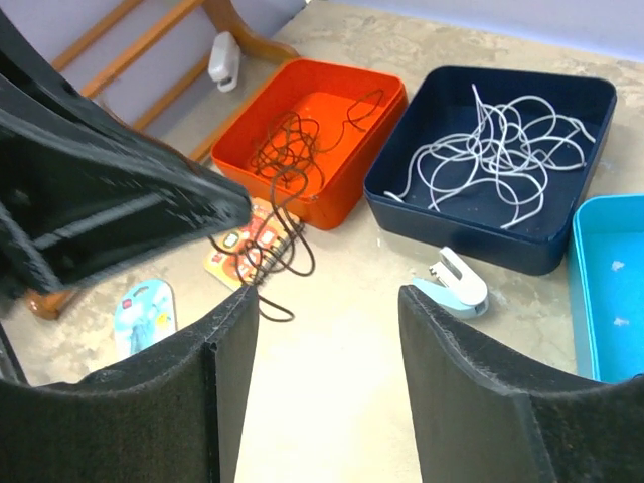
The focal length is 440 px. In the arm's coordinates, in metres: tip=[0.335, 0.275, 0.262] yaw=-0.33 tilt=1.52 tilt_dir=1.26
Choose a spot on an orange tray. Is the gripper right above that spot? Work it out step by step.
Orange tray: pixel (341, 205)
Where the gripper would land: (437, 440)
Gap right in the image ≈ -0.065 m
Gap up in the image ≈ 0.233 m
Image right, in the arm's axes = (cos(yaw), sin(yaw)) = (cos(-0.33), sin(-0.33)) = (0.946, -0.324)
Image up, in the arm's axes = (-sin(yaw), cos(yaw)) = (0.324, 0.946)
Move = gap right × image right + gap up × image up = -0.065 × (0.946, -0.324) + 0.233 × (0.324, 0.946) = (0.014, 0.241) m
New position = tip + move = (0.335, 0.275) + (0.014, 0.241) = (0.349, 0.516) m
Length of the move = √(0.014² + 0.241²) = 0.241 m
Lined up (within 0.02 m)? 0.241 ≥ 0.02, so no
